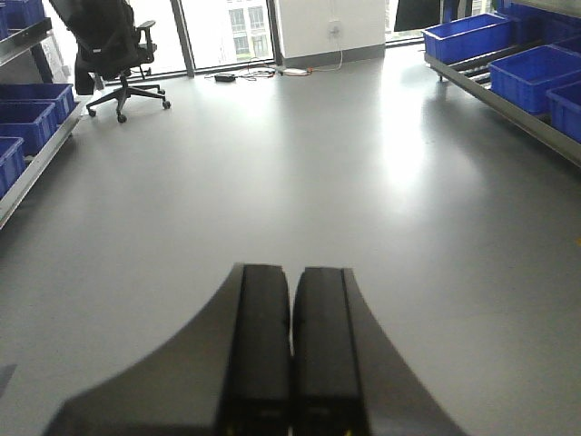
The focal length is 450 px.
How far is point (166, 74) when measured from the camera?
4074mm

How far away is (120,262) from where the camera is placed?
1799mm

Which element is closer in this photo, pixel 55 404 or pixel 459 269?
pixel 55 404

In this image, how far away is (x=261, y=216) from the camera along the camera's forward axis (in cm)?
195.8

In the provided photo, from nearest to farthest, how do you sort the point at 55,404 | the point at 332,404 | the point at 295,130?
the point at 332,404
the point at 55,404
the point at 295,130

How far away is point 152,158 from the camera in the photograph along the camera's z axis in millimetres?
2622

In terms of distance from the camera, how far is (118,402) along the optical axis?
0.067 meters

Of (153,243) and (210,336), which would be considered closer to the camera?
(210,336)

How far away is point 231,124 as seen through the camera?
9.606 feet

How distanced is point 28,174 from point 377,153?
1687 mm

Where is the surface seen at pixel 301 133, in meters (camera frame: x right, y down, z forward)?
(0.136, -0.377, 2.671)

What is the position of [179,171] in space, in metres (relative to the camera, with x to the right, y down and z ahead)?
(-0.527, -0.146, 2.442)

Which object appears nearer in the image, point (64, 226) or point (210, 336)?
point (210, 336)

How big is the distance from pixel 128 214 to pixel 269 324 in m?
2.119

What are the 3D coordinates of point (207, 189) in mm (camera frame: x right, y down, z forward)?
(-345, -45, 2227)

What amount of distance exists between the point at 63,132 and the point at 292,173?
1423mm

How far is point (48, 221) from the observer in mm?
2141

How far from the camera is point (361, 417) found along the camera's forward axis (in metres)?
0.074

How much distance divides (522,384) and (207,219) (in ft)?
4.255

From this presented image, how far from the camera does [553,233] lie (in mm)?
1633

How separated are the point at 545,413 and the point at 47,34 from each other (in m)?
3.021

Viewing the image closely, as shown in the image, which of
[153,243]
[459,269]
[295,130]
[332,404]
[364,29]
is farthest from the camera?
[364,29]

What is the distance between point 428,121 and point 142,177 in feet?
5.239
